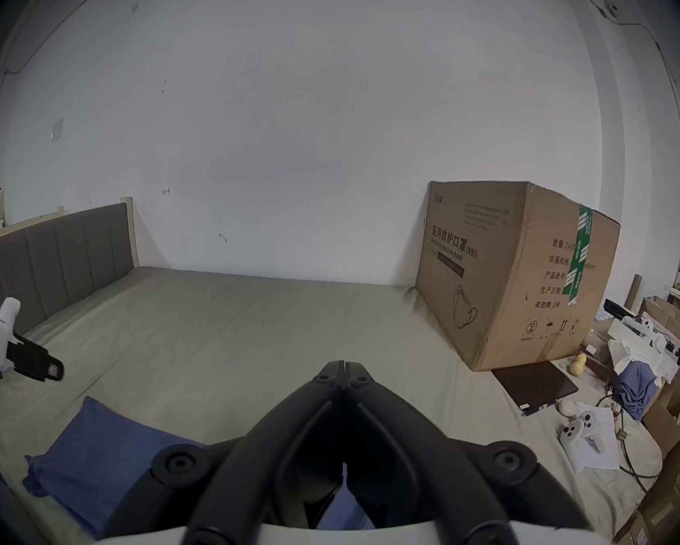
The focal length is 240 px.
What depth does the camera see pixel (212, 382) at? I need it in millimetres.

441 mm

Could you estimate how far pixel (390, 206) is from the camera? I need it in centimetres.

99.4 cm

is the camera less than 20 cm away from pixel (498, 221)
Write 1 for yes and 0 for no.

0

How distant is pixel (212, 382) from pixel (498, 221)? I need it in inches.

30.1 in

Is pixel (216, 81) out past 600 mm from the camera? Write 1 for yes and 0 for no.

1

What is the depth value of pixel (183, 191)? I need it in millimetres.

938 mm

